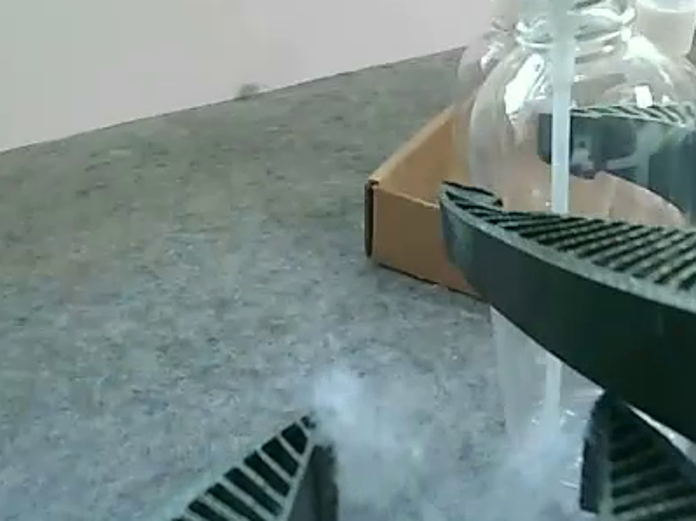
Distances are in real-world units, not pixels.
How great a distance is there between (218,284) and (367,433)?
105 mm

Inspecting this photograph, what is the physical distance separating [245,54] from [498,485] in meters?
0.32

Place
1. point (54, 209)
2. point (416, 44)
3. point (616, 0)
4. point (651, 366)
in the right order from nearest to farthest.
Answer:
1. point (651, 366)
2. point (616, 0)
3. point (54, 209)
4. point (416, 44)

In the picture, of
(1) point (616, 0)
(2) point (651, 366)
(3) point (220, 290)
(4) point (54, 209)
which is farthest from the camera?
(4) point (54, 209)

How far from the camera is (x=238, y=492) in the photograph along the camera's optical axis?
0.10m

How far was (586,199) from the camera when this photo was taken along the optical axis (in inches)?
5.85

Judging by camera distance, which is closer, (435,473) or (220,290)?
(435,473)

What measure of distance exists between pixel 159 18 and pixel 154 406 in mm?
248

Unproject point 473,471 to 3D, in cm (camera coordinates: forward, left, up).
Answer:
(25.5, -4.1, -6.9)

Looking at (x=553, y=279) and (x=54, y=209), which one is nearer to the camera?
(x=553, y=279)

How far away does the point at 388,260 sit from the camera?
1.122ft

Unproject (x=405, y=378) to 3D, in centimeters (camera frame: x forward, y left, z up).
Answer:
(29.1, -2.1, -4.4)

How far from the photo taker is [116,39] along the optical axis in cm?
43.8

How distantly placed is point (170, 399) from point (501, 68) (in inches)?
7.33

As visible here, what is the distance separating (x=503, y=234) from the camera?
0.13 metres

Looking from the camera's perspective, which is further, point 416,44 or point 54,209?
point 416,44

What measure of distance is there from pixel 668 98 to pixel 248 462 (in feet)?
0.32

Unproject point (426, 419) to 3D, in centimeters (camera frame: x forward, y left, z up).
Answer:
(27.5, -2.8, -5.6)

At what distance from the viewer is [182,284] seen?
339 millimetres

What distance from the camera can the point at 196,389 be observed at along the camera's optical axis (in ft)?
0.95

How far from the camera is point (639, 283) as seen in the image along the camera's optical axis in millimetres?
106

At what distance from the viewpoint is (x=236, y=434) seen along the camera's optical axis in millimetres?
271

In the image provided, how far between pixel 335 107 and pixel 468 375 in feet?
0.77
